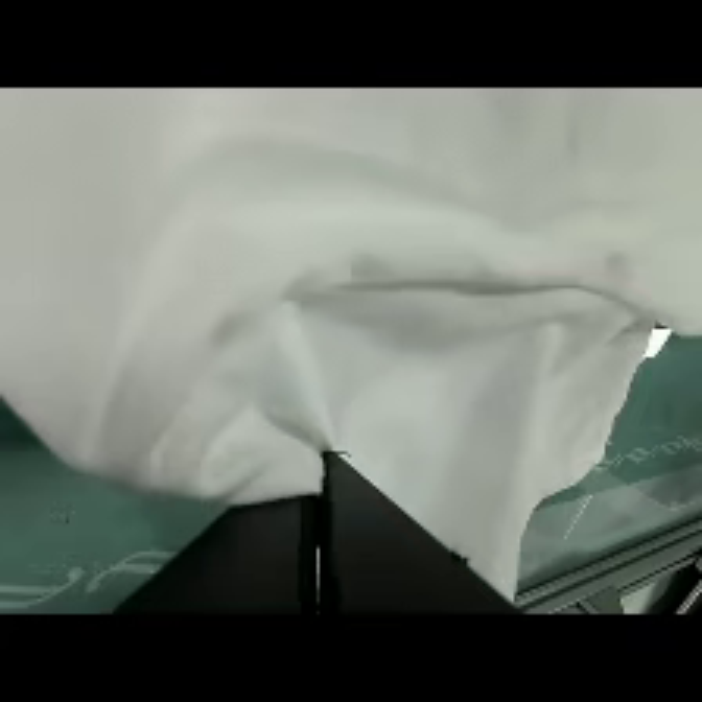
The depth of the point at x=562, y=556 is 14.1 inches.
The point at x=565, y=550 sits 14.1 inches from the camera.
